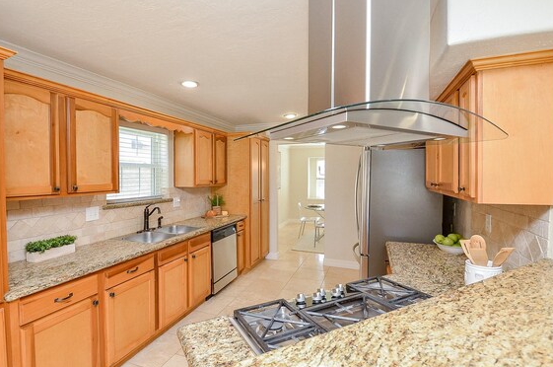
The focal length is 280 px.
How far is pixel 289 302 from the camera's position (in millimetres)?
1350

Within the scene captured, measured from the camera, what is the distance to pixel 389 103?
872 mm

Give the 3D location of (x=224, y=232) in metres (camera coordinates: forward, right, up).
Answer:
(3.62, -0.68, -0.63)

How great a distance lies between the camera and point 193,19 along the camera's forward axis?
1.70 meters

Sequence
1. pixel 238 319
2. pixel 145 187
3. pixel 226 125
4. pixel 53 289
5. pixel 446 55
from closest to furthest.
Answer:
1. pixel 238 319
2. pixel 446 55
3. pixel 53 289
4. pixel 145 187
5. pixel 226 125

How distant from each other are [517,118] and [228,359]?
1.61 m

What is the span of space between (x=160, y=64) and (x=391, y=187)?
226 cm

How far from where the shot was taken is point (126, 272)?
2148 mm

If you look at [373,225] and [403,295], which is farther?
[373,225]

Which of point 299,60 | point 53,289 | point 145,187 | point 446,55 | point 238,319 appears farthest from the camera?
point 145,187

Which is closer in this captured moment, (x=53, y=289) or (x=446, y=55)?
(x=446, y=55)

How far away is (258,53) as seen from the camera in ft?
7.21

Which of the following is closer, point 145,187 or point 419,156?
point 419,156

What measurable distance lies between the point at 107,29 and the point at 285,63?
130cm

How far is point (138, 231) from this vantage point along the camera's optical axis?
9.85 ft

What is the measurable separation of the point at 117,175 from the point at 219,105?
5.72 ft

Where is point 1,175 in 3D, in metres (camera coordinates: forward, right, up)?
(1.41, -1.43, 0.04)

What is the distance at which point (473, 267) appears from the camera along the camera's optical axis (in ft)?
4.80

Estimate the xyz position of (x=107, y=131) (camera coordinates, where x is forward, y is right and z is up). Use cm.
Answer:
(233, -142, 43)

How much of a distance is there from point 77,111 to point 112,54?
0.51 meters

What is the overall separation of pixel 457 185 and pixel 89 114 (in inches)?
103

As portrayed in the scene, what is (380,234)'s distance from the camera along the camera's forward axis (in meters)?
2.59

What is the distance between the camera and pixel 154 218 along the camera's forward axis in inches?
128
